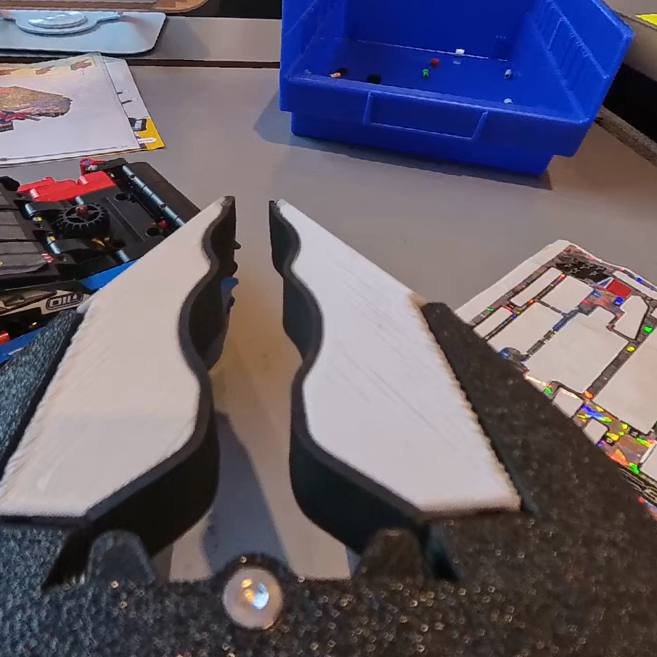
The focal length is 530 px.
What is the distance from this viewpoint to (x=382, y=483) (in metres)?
0.07

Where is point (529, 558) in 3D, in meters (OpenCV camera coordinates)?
(0.021, 0.025, 0.067)

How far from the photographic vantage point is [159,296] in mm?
95

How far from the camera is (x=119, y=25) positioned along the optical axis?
52.5 centimetres

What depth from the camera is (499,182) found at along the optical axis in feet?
1.26

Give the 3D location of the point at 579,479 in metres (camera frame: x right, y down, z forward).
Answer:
(0.030, 0.018, 0.076)

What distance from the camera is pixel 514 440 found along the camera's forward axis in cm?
7.9

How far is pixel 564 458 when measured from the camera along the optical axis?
78 millimetres

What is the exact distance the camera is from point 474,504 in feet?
0.23

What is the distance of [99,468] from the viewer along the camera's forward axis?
0.221 ft

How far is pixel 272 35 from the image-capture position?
1.866 ft
